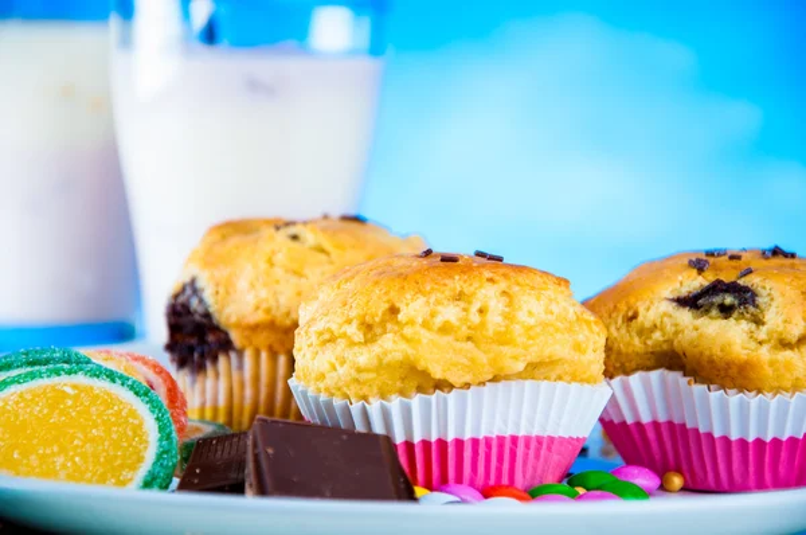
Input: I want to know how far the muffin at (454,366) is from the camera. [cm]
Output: About 36.9 centimeters.
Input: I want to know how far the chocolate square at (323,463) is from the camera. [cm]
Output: About 33.4 centimeters.
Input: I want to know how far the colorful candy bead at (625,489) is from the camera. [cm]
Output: About 37.3 centimeters.
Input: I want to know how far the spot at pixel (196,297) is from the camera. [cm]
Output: About 45.5 centimeters.
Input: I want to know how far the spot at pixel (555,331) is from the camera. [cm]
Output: About 37.5 centimeters.
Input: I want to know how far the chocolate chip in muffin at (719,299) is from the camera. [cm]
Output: About 39.9 centimeters.
